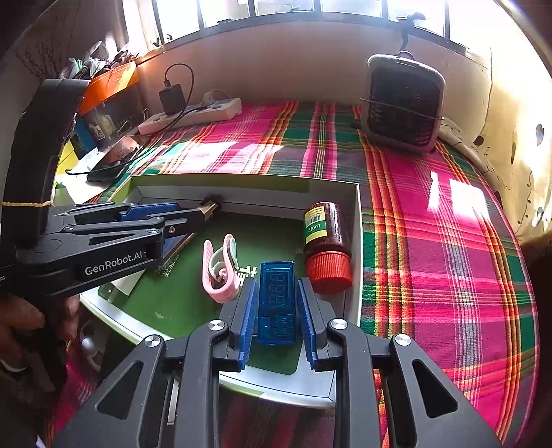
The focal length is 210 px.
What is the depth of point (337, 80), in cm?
35.3
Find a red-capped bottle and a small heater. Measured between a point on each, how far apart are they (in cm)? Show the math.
Red-capped bottle: pixel (326, 252), depth ≈ 12.2 cm
Small heater: pixel (401, 111), depth ≈ 20.7 cm
Difference in the image plane ≈ 21.7 cm
Depth difference = 20.7 - 12.2 = 8.5 cm
Straight-line distance = √(difference in the image plane² + depth difference²) = √(21.7² + 8.5²) = 23.3 cm
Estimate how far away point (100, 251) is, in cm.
6.9
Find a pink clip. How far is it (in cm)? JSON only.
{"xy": [219, 276], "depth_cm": 13.6}
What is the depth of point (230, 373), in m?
0.107
